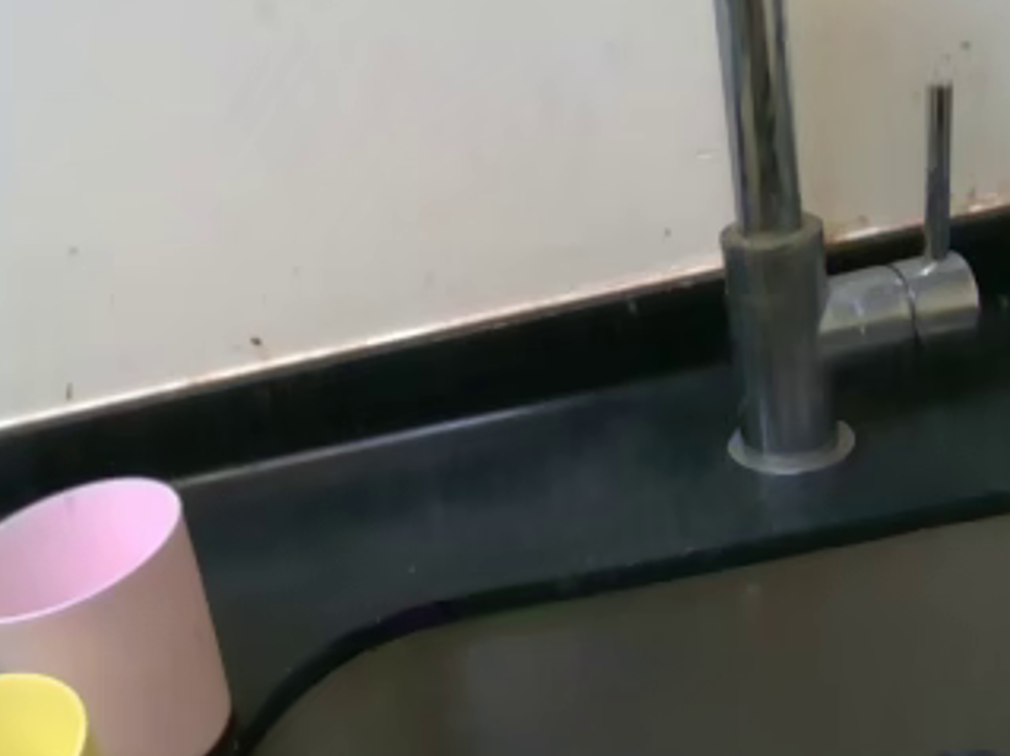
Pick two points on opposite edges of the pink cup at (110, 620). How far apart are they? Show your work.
Physical size: about 10.7 cm
Edge pixels: (30, 508), (205, 753)
Size in pixels = sqrt((205 - 30)^2 + (753 - 508)^2) = 301 px
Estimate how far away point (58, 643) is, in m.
0.314
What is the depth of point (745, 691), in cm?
38.2
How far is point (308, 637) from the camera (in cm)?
40.1
